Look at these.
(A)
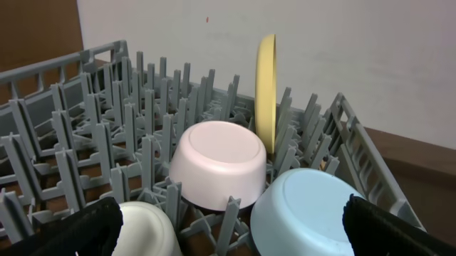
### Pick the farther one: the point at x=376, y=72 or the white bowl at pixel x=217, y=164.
point at x=376, y=72

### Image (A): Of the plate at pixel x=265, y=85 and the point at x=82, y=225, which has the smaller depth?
point at x=82, y=225

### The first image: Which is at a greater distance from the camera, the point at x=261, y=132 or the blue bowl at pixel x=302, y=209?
point at x=261, y=132

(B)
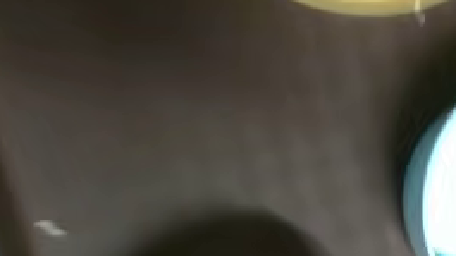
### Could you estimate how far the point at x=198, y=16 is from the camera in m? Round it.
0.26

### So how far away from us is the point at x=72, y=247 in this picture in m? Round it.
0.24

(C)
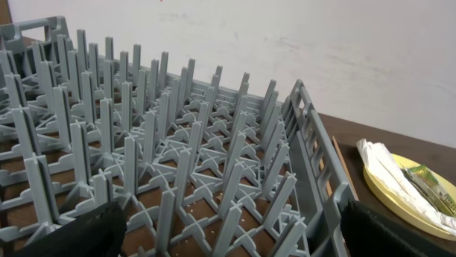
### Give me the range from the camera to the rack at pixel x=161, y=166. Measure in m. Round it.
0.31

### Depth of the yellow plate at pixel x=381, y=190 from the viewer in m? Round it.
0.37

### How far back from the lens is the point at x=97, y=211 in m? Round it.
0.08

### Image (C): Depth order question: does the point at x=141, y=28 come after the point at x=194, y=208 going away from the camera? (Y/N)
Y

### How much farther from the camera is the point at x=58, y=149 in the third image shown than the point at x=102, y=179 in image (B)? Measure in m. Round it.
0.06

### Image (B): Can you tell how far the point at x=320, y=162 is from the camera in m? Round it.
0.26

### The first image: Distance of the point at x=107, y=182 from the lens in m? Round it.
0.28

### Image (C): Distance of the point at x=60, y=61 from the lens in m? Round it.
0.44

